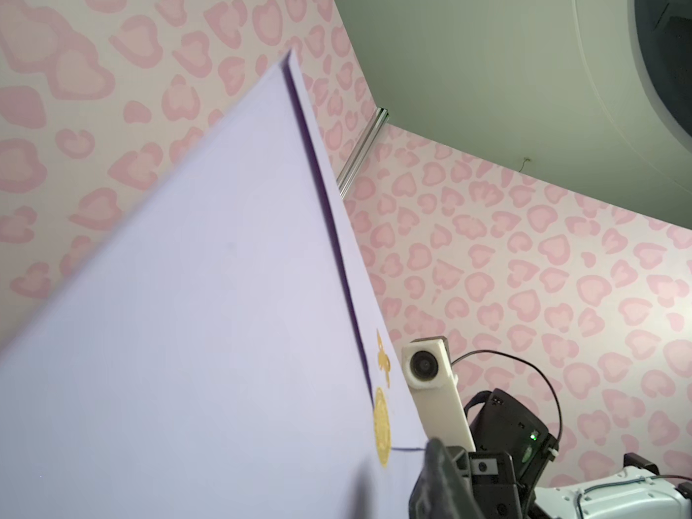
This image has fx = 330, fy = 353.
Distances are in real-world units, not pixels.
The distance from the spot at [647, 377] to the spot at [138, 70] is 103.1 centimetres.
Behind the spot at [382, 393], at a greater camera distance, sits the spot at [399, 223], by 77.9 centimetres.
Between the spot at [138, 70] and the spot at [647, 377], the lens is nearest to the spot at [138, 70].
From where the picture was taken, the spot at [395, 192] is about 93.2 centimetres away.
